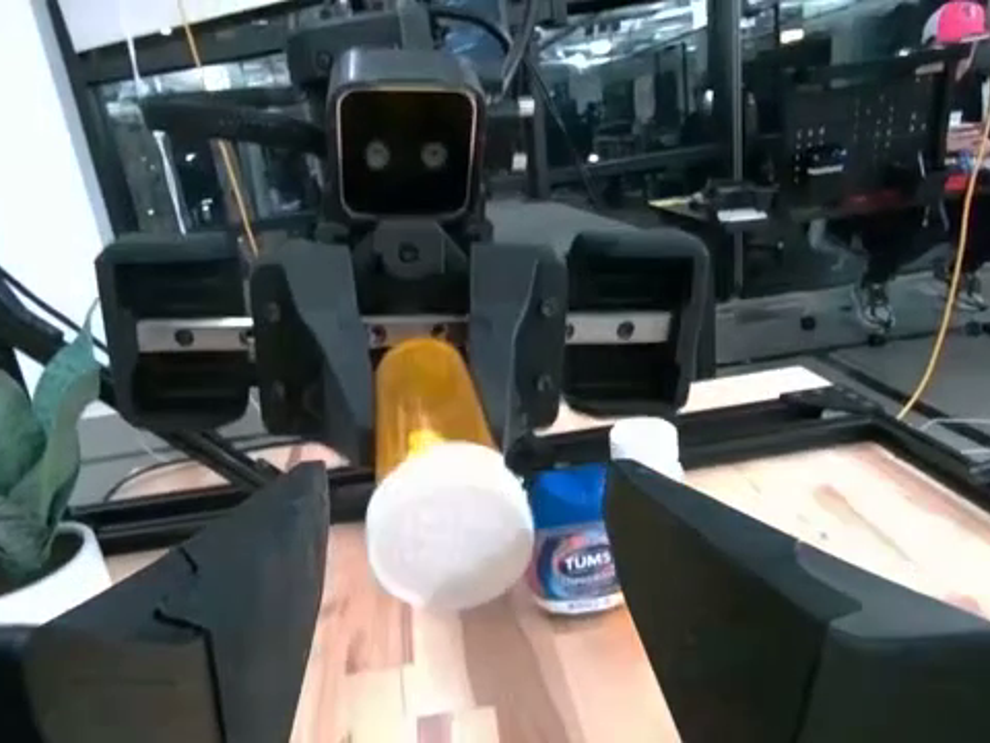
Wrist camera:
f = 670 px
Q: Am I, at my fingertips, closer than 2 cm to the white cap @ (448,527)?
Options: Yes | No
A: Yes
